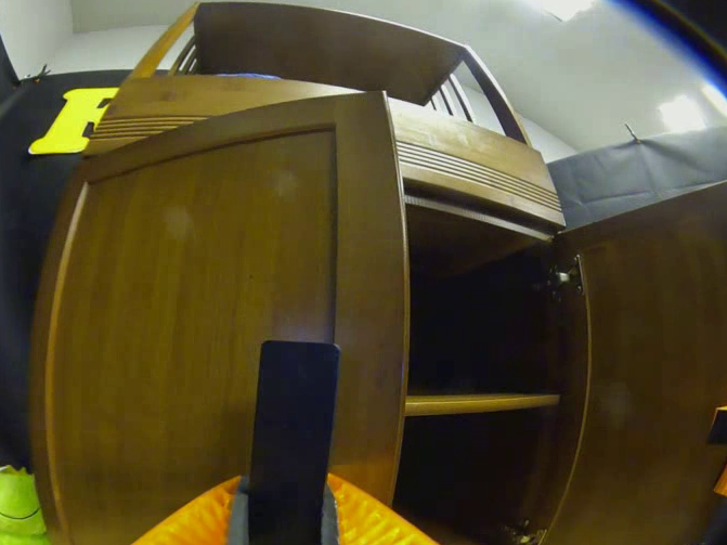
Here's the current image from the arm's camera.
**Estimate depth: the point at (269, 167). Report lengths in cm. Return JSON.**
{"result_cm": 21.0}

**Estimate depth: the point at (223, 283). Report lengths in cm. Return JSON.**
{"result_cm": 18.8}

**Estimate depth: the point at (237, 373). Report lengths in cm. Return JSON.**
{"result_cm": 16.8}

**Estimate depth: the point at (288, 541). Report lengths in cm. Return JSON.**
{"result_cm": 9.6}

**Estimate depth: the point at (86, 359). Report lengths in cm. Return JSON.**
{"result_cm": 18.0}

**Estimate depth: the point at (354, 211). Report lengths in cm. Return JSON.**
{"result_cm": 18.9}

